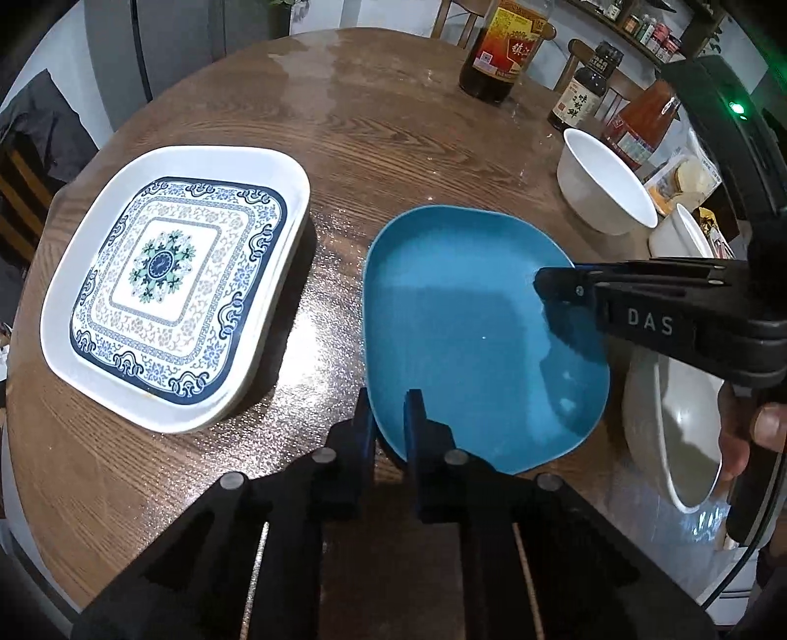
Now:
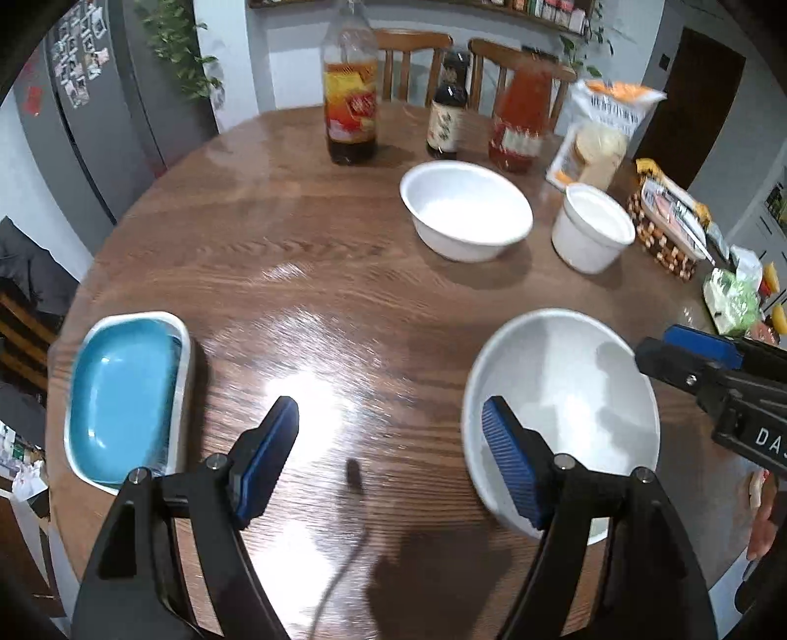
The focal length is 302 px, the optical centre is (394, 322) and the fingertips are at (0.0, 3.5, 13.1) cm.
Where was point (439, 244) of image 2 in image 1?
[584, 199]
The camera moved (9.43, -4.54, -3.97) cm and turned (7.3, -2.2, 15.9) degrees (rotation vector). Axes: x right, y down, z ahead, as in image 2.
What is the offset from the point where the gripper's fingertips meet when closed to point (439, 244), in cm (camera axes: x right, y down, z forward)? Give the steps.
In image 1: (584, 199)
Lens distortion: too large to triangulate
Depth ≈ 23.7 cm
Right of the camera ≈ 3.6 cm
Down from the camera ≈ -6.3 cm
Offset = (right, down, depth) - fingertips = (3.6, -6.3, 23.7) - (0.0, 3.5, 13.1) = (3.6, -9.8, 10.6) cm
Is that point where the fingertips would close? no
